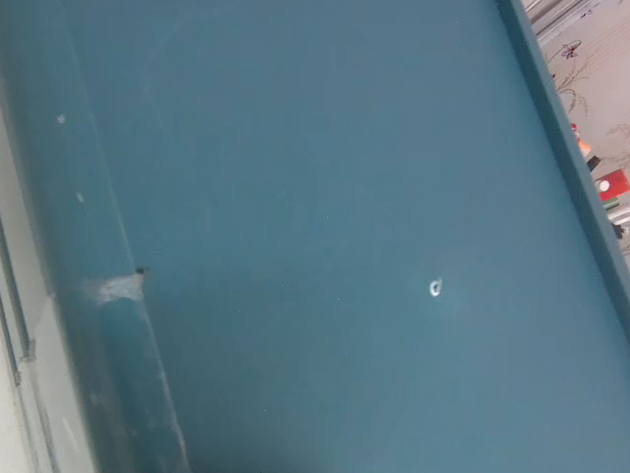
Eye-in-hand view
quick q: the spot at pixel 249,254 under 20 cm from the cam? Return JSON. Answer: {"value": true}
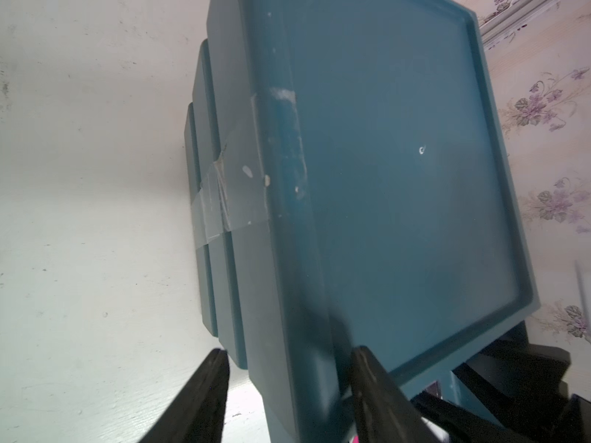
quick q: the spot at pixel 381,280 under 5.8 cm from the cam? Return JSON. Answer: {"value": false}
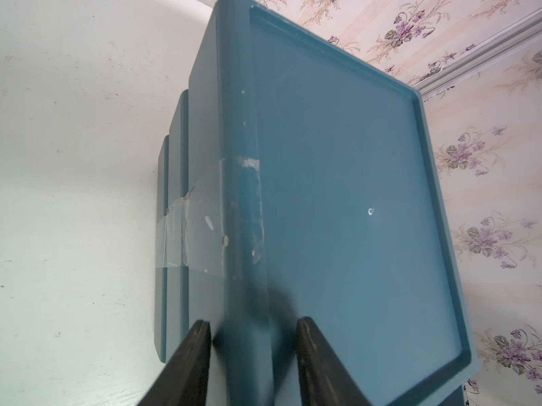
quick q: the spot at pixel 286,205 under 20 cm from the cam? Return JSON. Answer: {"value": true}
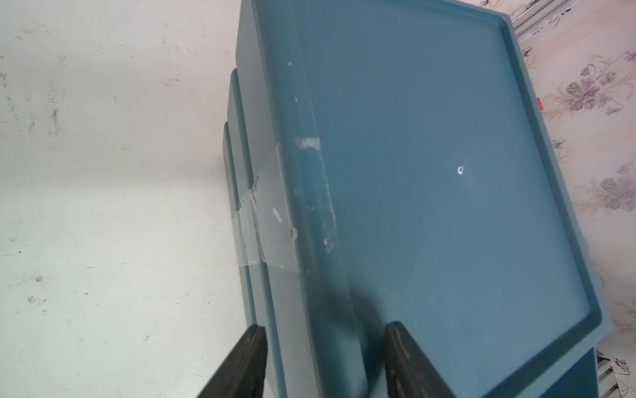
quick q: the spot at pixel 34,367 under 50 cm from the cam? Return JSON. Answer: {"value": true}
